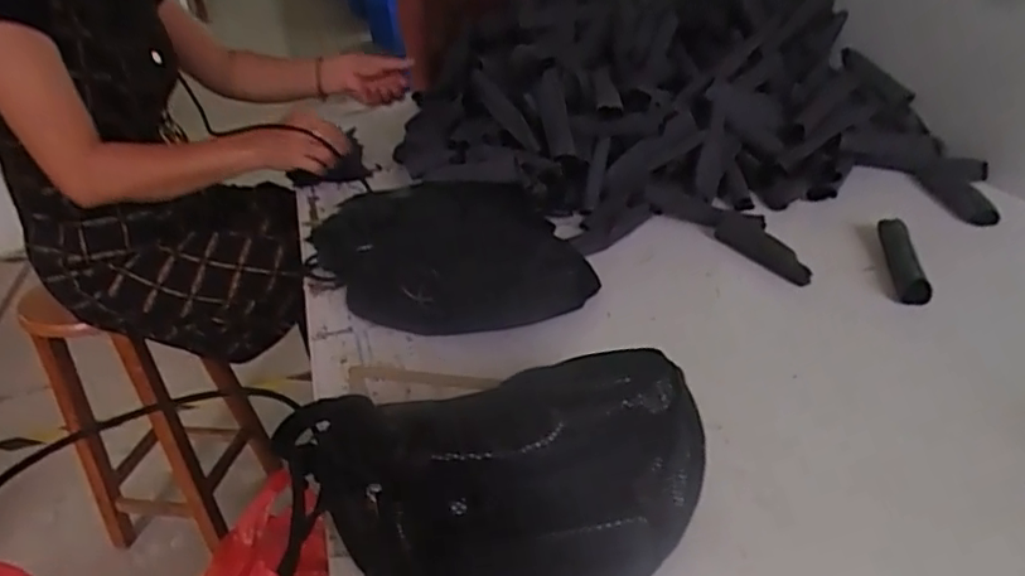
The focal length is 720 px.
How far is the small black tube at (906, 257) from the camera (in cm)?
76.8
